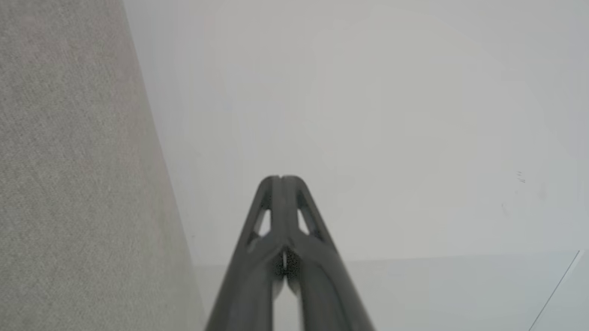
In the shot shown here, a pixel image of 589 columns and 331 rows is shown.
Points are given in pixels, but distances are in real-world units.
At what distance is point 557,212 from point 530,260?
162 mm

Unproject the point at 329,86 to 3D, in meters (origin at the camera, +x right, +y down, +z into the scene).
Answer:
(0.051, -0.120, 0.547)

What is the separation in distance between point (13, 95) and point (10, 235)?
0.236 feet

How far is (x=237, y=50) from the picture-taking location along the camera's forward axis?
51.9cm

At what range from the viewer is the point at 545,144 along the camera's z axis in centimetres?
58.5

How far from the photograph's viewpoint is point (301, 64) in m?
0.531

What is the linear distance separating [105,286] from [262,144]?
372mm

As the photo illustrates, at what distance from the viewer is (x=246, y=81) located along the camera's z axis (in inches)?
21.54

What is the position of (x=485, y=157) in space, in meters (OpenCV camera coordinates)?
(0.308, -0.014, 0.604)

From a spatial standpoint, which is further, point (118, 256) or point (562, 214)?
point (562, 214)

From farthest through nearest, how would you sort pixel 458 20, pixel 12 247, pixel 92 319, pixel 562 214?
pixel 562 214 → pixel 458 20 → pixel 92 319 → pixel 12 247

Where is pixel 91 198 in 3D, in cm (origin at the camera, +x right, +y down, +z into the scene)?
(-14.0, 2.2, 25.1)

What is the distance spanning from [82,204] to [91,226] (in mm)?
18

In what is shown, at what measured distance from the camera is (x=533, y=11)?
0.459 m

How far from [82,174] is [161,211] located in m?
0.149

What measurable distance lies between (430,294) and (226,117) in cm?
61.5

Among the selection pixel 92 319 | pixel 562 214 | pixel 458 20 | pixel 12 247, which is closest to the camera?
pixel 12 247

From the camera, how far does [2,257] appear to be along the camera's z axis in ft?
0.586

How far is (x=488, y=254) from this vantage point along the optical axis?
2.499 ft

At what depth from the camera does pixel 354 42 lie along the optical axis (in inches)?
19.87

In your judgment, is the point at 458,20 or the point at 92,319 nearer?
the point at 92,319

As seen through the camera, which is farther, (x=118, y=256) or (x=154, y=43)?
(x=154, y=43)

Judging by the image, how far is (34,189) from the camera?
0.648 feet
